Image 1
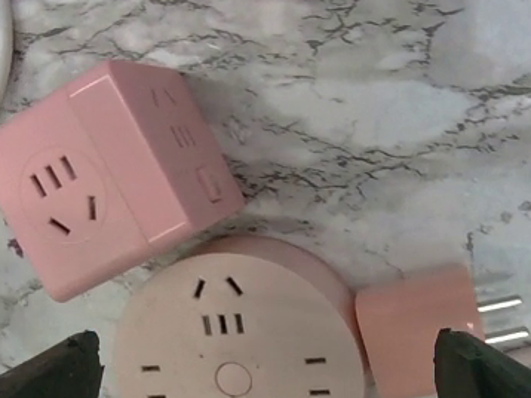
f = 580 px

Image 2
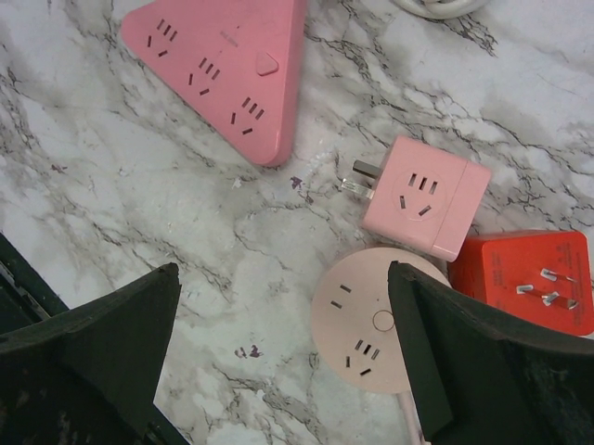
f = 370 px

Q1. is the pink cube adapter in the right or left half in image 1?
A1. Left.

